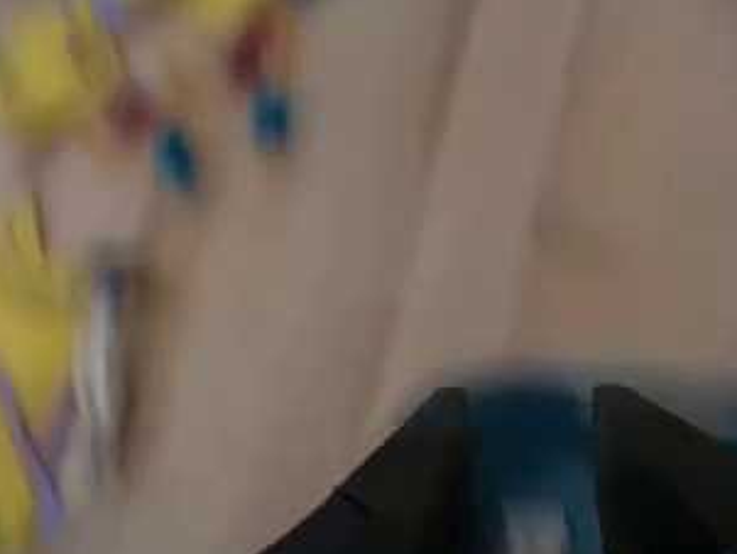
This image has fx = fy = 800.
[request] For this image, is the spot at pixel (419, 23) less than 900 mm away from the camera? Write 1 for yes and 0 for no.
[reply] 1
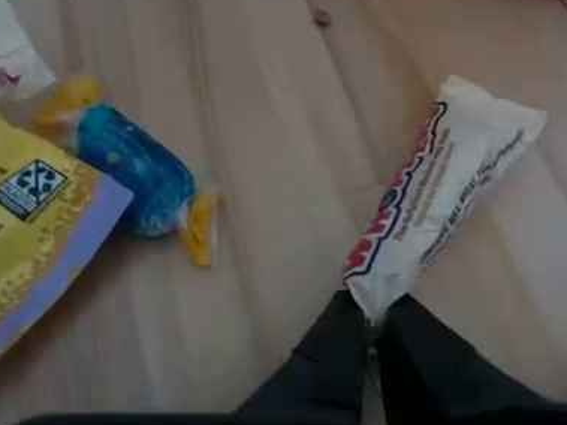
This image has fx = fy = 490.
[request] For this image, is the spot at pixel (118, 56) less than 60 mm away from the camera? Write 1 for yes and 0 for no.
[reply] 0
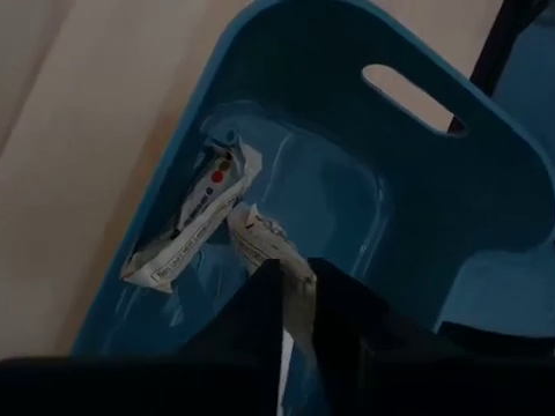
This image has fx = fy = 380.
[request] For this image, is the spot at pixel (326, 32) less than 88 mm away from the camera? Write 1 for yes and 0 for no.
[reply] 0
